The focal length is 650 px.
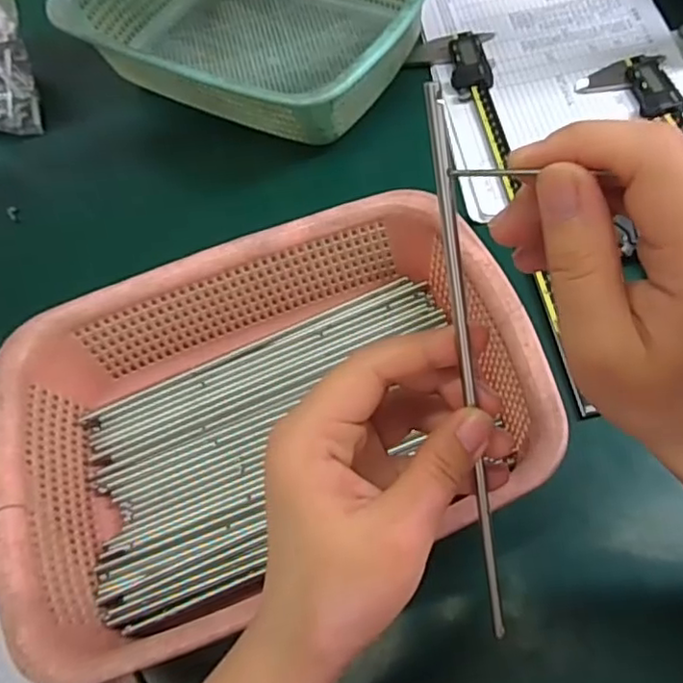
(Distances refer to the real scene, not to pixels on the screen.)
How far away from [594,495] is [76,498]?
0.308 metres

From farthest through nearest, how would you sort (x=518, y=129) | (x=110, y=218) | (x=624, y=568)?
(x=110, y=218), (x=518, y=129), (x=624, y=568)

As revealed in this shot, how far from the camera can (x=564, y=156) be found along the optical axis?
164 mm

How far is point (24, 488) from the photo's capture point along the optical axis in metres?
0.384

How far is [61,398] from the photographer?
0.442 meters

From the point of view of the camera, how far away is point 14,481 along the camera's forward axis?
1.252 ft

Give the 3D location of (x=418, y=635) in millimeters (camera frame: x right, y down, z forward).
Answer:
(47, 166, 362)

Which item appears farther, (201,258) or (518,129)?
(518,129)

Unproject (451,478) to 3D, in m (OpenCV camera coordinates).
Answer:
(0.039, 0.046, 0.215)

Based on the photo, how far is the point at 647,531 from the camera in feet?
1.145

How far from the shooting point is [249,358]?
0.457 meters

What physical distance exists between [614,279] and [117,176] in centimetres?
60.2

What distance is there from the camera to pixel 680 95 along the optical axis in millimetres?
484

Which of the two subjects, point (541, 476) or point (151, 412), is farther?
point (151, 412)

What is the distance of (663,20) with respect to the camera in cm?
53.5

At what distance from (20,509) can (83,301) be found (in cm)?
12.7

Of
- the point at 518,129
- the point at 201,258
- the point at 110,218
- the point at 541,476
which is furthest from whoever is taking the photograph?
the point at 110,218

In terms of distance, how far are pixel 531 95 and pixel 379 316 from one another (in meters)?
0.252

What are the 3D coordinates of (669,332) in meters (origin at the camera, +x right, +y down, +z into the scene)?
(0.089, -0.002, 0.162)

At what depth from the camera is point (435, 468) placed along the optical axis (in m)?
0.214

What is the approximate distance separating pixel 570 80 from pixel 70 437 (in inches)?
18.59

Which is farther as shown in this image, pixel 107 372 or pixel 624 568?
pixel 107 372

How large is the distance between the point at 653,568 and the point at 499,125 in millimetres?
359
